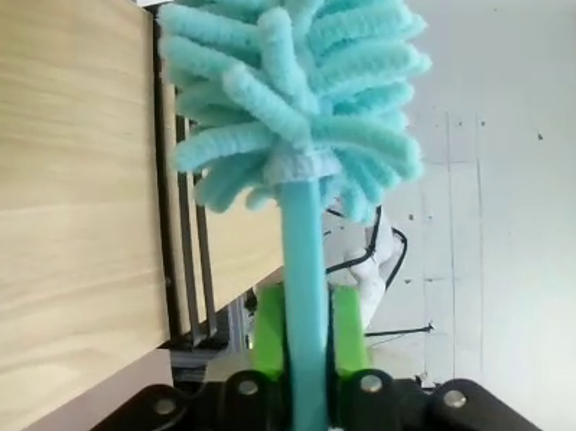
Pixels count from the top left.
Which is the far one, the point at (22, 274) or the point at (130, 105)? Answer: point at (130, 105)
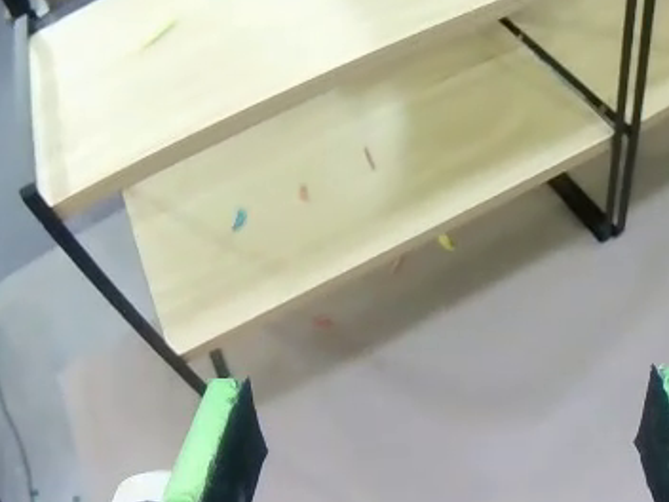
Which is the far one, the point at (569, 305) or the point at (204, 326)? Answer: point at (569, 305)
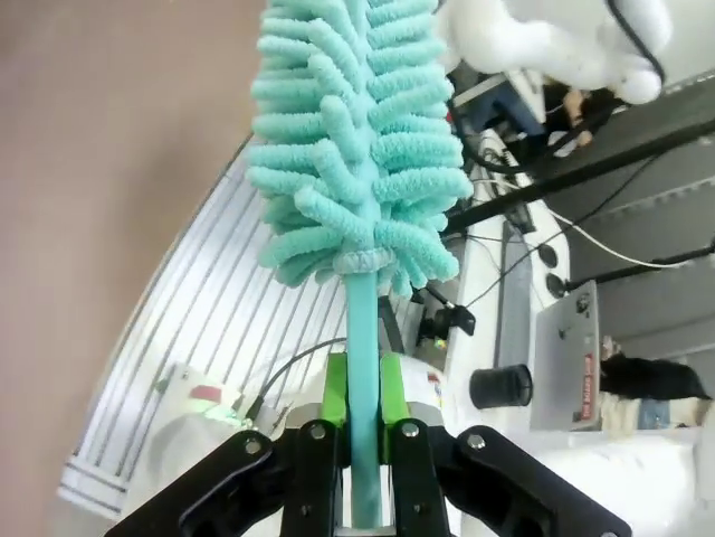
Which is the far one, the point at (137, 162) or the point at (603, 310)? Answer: point at (603, 310)
